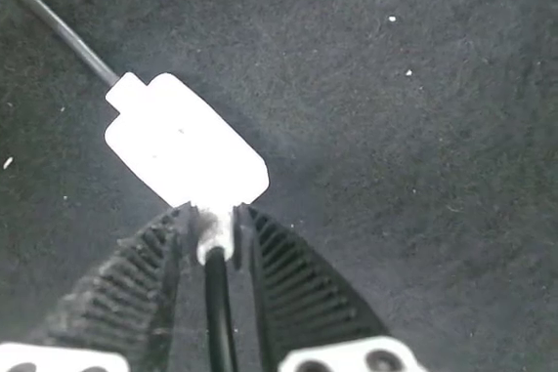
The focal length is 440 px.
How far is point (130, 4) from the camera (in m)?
0.13
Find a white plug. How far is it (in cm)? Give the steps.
Pixel: (185, 148)
Opposite edges: (116, 84), (237, 204)
Size in pixels = sqrt((237 - 116)**2 + (204 - 84)**2) = 170 px
True size ~ 5.4 cm
Distance from the camera = focal length * true size / size in pixels = 440 * 5.4 / 170 = 14.0 cm
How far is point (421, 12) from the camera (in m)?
0.13
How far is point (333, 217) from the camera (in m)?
0.16
